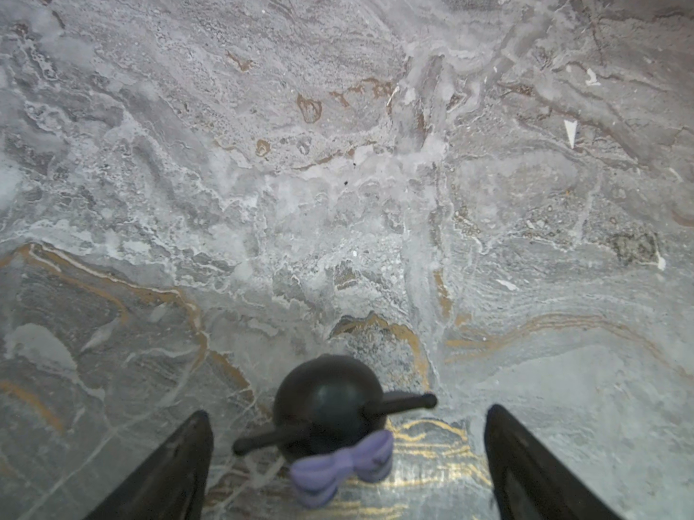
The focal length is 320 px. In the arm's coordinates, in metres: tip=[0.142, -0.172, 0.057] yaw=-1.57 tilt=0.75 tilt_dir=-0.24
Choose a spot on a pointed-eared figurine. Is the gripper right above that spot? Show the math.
Pointed-eared figurine: at (324, 400)
Going straight down, the gripper lands at: (343, 414)
Gap right in the picture ≈ -0.006 m
Gap up in the picture ≈ 0.004 m
Picture right, in the arm's axes = (cos(yaw), sin(yaw)) = (cos(-1.57), sin(-1.57)) = (0.001, -1.000)
Picture up, in the arm's axes = (-sin(yaw), cos(yaw)) = (1.000, 0.001)
Move = gap right · picture right + gap up · picture up = -0.006 · (0.001, -1.000) + 0.004 · (1.000, 0.001) = (0.004, 0.006) m
Goal = tip + move = (0.142, -0.172) + (0.004, 0.006) = (0.146, -0.166) m
Distance to move = √(0.004² + 0.006²) = 0.007 m
Lined up (within 0.02 m)? 0.007 < 0.02, so yes
